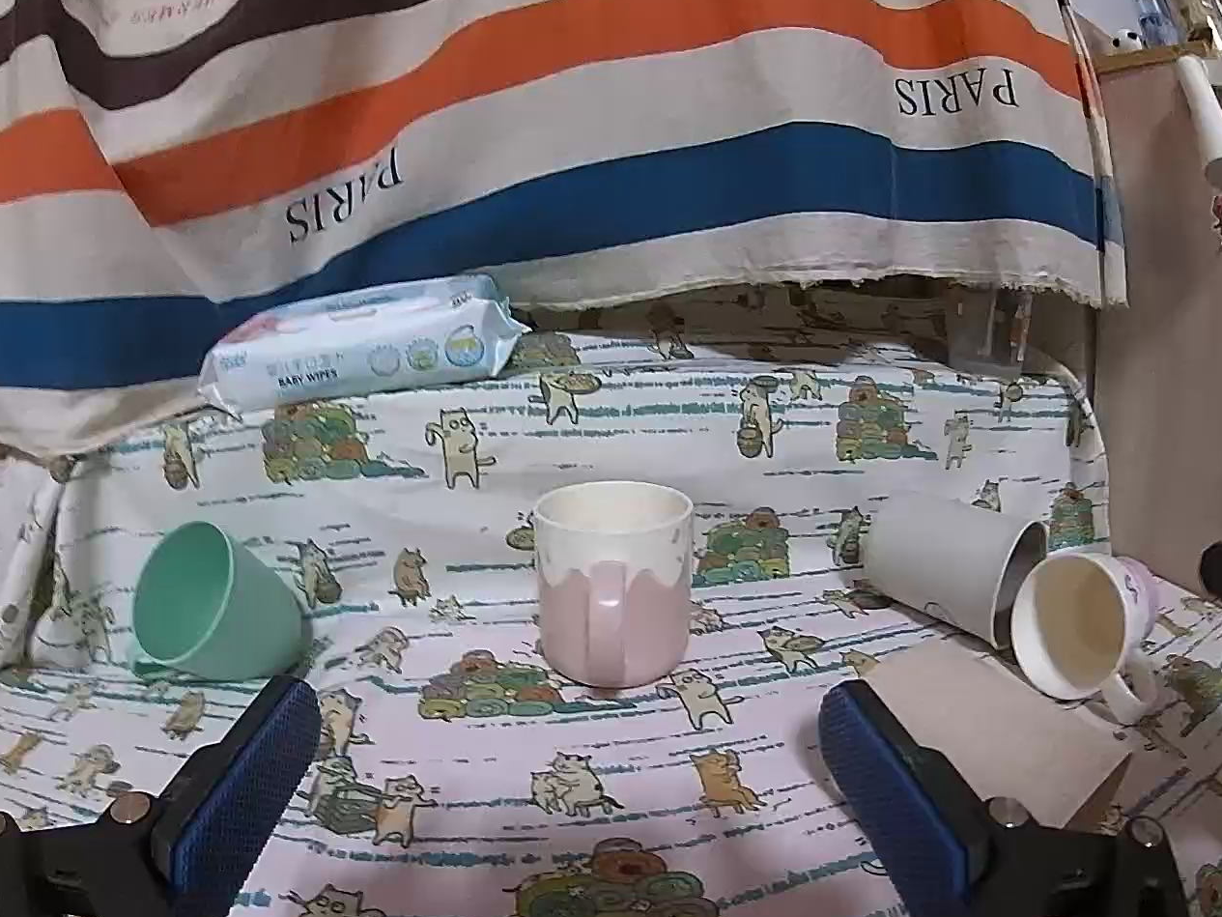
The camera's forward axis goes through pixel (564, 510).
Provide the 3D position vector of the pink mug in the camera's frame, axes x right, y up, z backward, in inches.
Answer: (0.9, -0.7, -10.6)
